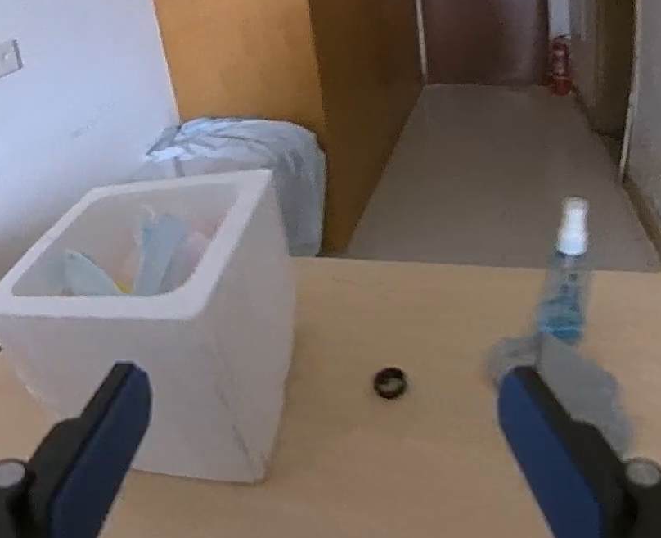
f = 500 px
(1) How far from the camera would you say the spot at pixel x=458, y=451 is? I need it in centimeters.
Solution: 33.2
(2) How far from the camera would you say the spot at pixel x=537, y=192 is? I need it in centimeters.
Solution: 216.4
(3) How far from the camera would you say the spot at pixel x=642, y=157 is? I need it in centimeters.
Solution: 181.3
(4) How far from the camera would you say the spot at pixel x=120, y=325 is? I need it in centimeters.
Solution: 24.8
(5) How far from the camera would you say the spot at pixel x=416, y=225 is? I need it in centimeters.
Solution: 205.9
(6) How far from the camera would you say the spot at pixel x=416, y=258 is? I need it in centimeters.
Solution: 187.0
